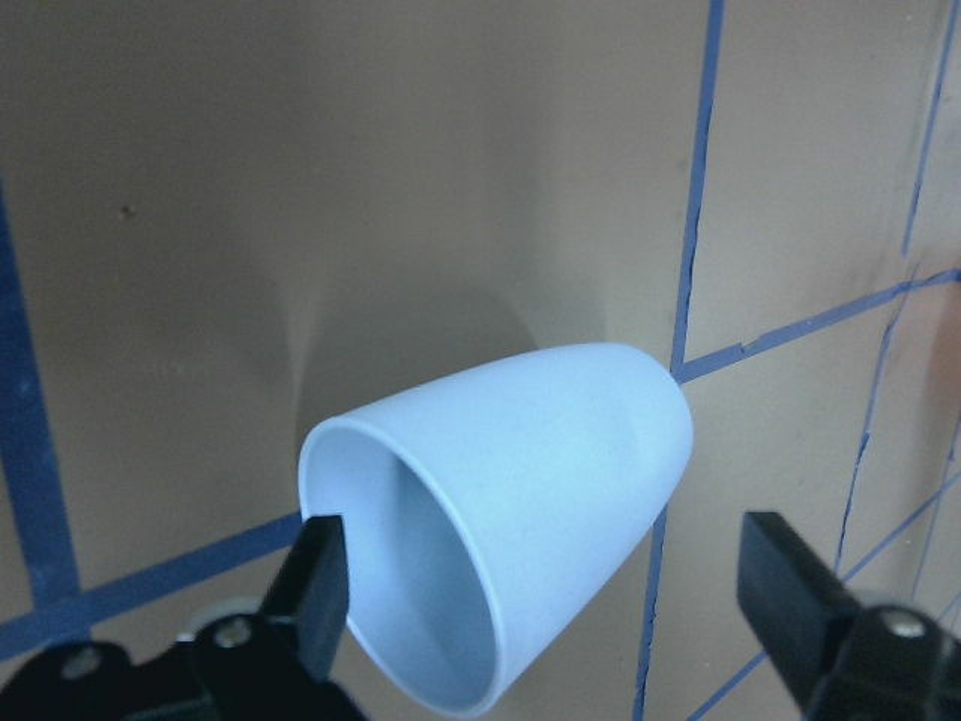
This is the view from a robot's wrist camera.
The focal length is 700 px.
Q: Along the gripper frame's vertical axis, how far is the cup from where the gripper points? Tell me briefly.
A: Just 0.4 inches up.
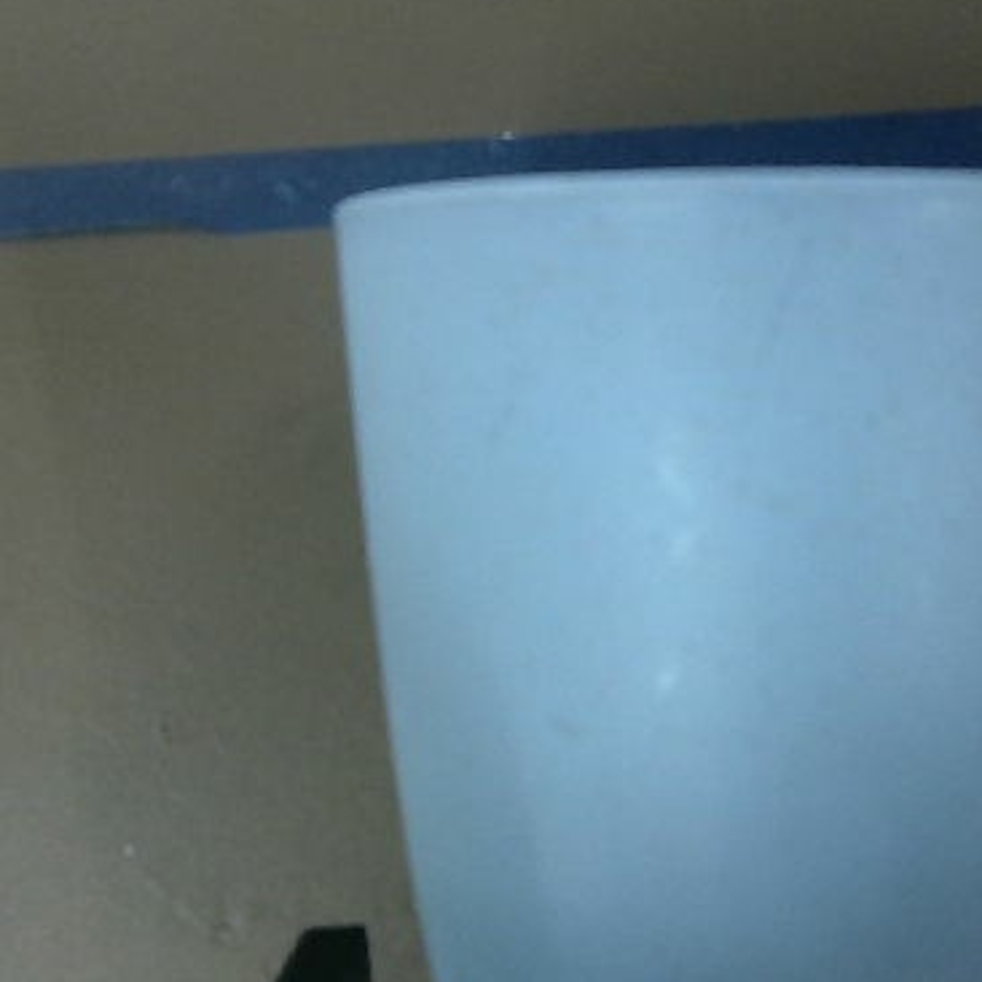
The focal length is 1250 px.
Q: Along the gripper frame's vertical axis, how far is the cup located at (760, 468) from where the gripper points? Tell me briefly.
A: Just 2.6 inches up.
